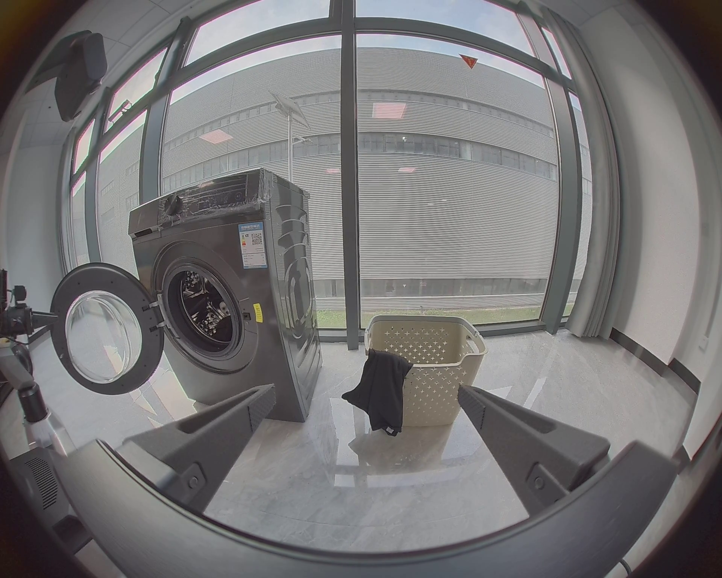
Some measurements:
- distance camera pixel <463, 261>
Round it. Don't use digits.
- One hundred six centimetres.
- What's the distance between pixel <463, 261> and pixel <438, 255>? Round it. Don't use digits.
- Seventeen centimetres.
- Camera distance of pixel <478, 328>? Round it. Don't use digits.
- One hundred twenty centimetres.
